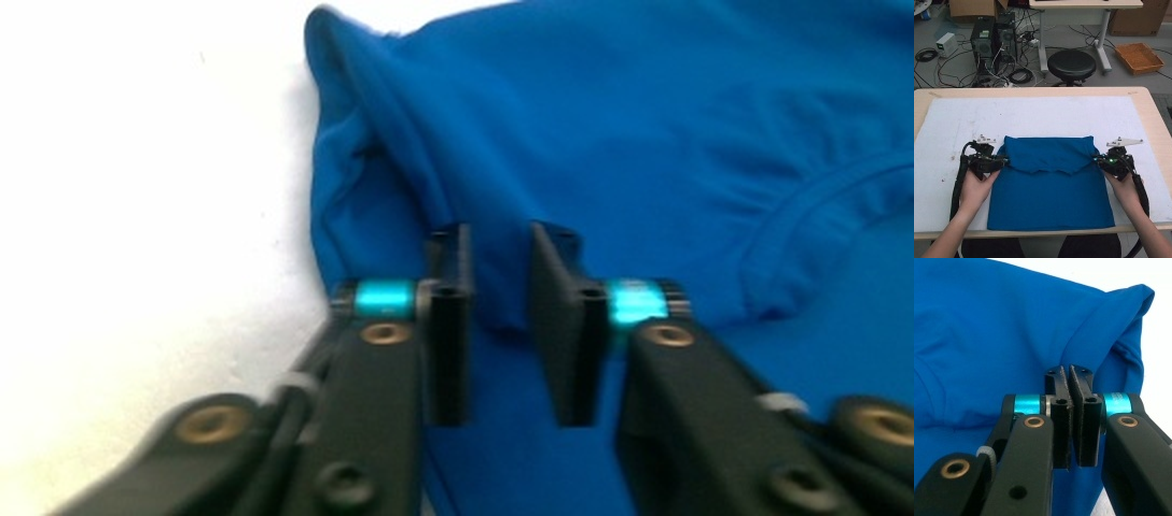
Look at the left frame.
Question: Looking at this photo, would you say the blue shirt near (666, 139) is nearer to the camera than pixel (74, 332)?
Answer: nope

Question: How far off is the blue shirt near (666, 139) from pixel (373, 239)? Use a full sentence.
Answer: The estimated distance from the blue shirt near (666, 139) to pixel (373, 239) is 110 millimeters.

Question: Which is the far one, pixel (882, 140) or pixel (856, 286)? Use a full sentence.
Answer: Between pixel (882, 140) and pixel (856, 286), the greater distance from the camera belongs to pixel (882, 140).

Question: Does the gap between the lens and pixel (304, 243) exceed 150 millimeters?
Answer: nope

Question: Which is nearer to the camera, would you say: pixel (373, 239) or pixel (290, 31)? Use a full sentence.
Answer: Comparing pixel (373, 239) with pixel (290, 31), the nearer to the camera is pixel (373, 239).

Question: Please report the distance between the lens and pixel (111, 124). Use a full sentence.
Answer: The camera sees pixel (111, 124) at a depth of 129 millimeters.

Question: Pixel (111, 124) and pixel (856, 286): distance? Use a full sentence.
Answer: A straight line from pixel (111, 124) to pixel (856, 286) would be 232 millimeters long.

